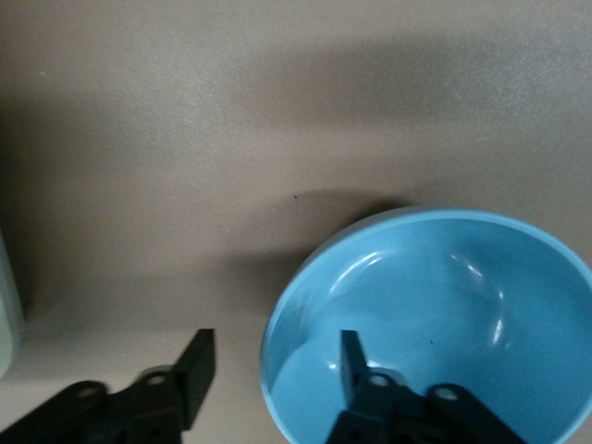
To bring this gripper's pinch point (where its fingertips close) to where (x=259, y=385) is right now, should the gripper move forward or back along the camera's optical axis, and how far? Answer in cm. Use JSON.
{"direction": "forward", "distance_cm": 4.3}

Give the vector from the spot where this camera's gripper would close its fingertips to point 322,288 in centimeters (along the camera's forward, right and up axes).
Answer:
(0.4, 2.1, 3.3)

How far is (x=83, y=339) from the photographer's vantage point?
0.197 m

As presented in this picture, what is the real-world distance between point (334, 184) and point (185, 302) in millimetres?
99

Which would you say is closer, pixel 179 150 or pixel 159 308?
pixel 179 150

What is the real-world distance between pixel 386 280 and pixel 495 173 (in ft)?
0.229

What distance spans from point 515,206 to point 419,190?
47 millimetres

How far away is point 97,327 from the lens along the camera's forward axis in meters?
0.195

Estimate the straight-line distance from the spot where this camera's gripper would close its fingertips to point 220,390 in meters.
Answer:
0.065

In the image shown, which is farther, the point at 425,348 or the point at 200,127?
the point at 425,348

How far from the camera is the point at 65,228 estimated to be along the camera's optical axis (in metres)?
0.175

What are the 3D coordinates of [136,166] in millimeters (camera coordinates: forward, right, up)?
(164, -75, 28)

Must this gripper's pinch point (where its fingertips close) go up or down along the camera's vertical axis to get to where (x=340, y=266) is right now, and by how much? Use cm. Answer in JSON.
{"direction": "up", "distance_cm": 4.3}

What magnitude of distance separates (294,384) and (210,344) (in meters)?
0.041

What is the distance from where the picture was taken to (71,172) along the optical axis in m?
0.166

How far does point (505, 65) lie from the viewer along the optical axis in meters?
0.147

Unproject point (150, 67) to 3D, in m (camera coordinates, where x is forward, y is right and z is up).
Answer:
(0.150, -0.063, 0.067)

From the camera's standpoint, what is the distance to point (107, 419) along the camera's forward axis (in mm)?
104

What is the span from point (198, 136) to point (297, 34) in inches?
2.36

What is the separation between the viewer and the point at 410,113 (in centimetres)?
15.4

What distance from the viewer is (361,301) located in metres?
0.175

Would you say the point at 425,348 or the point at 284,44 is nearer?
the point at 284,44

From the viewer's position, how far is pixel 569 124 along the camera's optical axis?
0.506 feet

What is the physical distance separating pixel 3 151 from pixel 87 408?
0.131 m

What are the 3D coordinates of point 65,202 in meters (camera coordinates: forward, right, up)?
(0.171, -0.112, 0.011)
